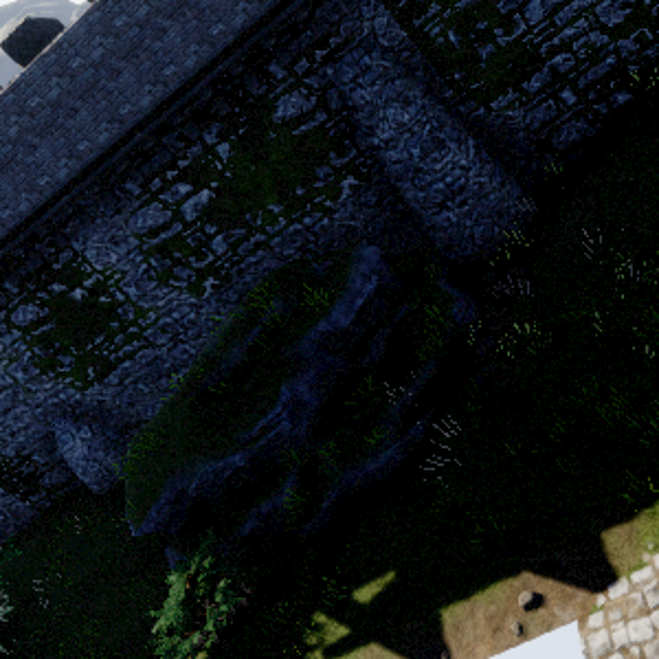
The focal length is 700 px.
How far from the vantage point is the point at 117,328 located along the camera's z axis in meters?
21.0

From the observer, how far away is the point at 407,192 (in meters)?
16.8

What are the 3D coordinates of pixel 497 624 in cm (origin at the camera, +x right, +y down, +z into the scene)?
(254, 429, 1174)

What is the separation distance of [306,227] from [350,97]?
160 inches

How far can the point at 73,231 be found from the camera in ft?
61.6

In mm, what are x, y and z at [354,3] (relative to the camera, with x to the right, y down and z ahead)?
(550, -7268, 14532)

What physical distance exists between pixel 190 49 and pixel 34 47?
7003 millimetres

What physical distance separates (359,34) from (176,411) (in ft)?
32.9

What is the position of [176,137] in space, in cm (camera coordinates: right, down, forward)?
(-382, -483, 1693)

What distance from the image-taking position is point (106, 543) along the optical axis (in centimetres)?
2139

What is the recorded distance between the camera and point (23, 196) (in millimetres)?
17495

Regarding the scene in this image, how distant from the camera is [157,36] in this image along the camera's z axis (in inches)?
581

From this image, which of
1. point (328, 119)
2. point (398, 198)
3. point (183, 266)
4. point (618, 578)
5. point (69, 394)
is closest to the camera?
point (618, 578)

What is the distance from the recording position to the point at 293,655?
1410 centimetres

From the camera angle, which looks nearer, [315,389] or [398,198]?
[315,389]

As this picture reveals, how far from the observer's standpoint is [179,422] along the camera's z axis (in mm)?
17267

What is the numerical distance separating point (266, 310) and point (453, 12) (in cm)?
801

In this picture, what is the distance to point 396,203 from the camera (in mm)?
18124

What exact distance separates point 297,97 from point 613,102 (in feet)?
25.2

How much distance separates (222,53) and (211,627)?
11.6 metres

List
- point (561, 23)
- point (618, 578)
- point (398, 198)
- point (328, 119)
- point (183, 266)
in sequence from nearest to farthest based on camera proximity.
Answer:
1. point (618, 578)
2. point (561, 23)
3. point (328, 119)
4. point (398, 198)
5. point (183, 266)

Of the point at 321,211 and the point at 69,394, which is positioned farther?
the point at 69,394
